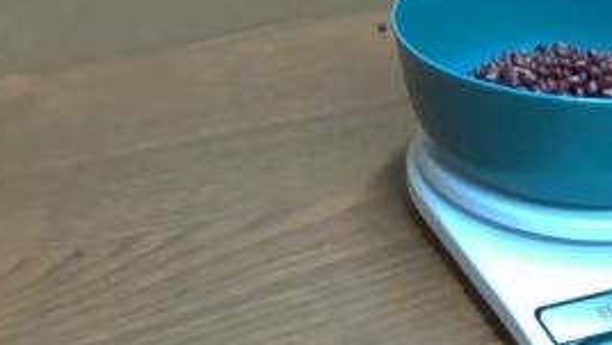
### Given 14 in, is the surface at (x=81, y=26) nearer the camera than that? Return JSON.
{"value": false}

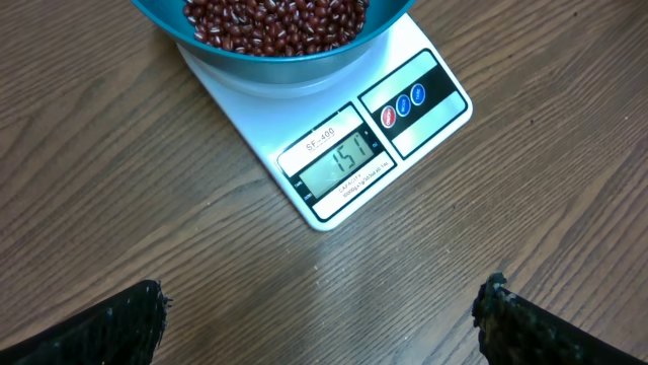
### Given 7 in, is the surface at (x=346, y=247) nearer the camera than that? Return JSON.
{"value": false}

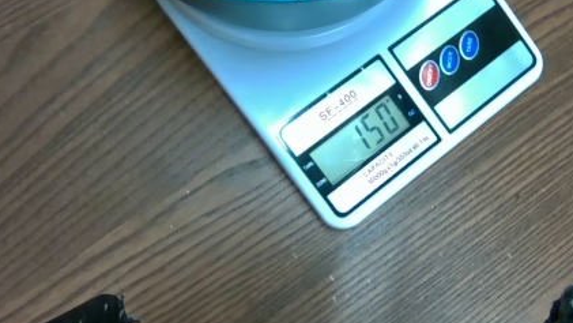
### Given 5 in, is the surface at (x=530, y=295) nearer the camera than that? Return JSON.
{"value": false}

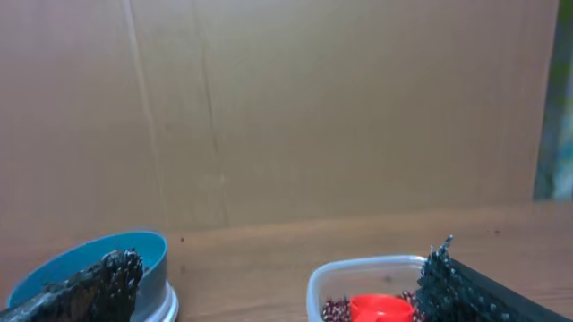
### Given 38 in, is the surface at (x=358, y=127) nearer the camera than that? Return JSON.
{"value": true}

